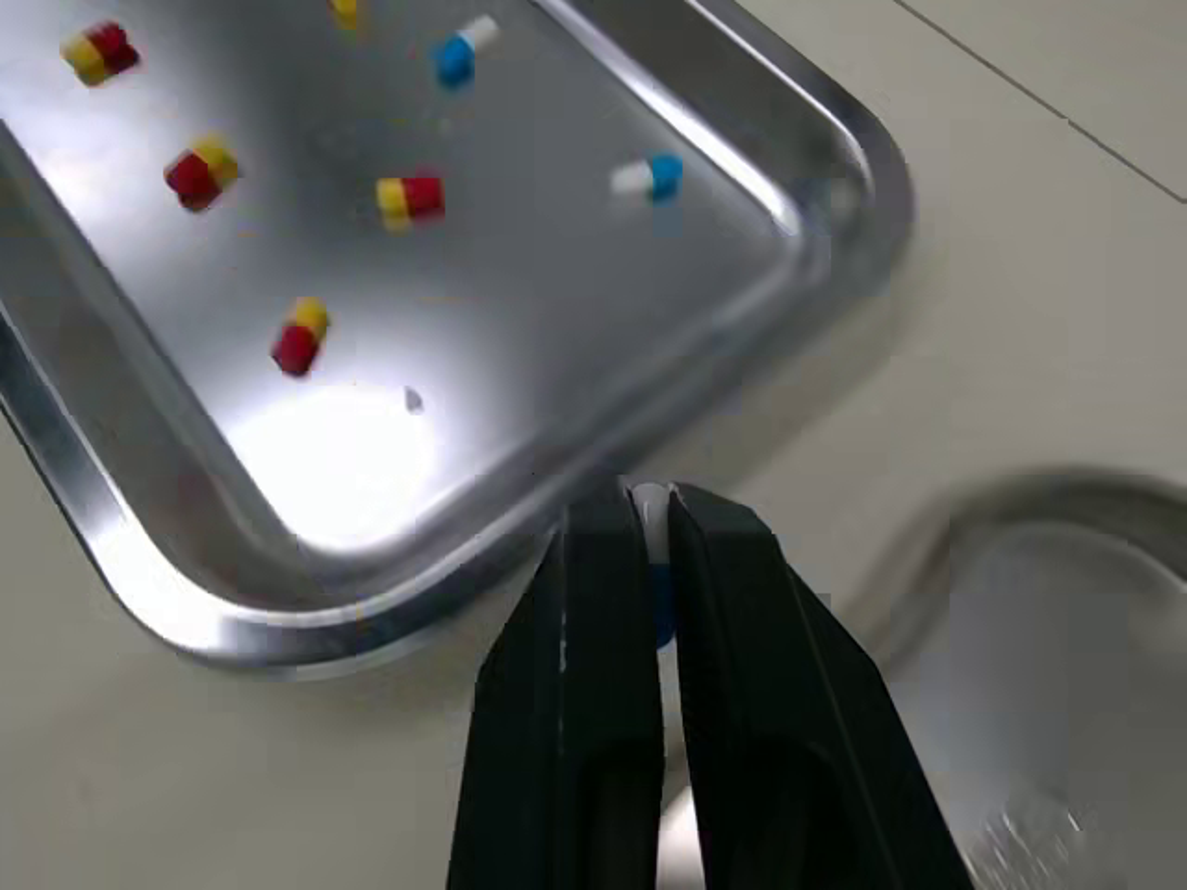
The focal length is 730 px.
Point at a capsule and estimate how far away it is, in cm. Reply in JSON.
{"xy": [101, 54], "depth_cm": 21.6}
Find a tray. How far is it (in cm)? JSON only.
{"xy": [282, 523], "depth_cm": 16.5}
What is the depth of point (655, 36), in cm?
22.4
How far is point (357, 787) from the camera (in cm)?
14.4
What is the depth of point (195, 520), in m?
0.154
